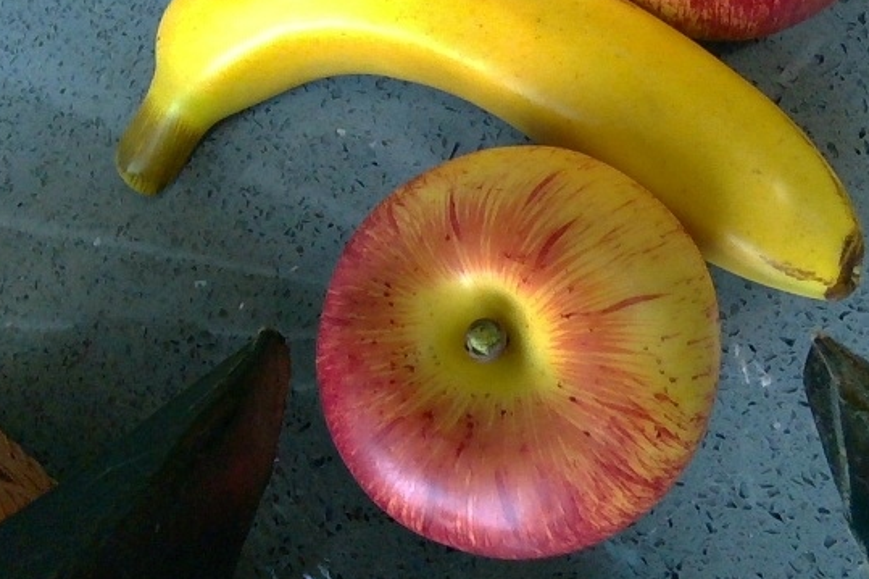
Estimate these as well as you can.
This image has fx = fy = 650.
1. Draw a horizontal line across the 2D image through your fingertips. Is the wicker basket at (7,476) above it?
no
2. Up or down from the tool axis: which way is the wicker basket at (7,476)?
down
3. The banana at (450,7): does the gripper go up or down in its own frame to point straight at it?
up
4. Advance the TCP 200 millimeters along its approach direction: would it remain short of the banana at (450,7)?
no
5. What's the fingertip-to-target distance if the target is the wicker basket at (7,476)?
150 millimeters
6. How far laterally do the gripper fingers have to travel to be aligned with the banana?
left by 16 millimeters
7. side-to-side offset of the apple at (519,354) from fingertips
left by 3 millimeters
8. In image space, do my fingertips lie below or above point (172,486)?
above
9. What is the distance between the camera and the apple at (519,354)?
101 millimeters
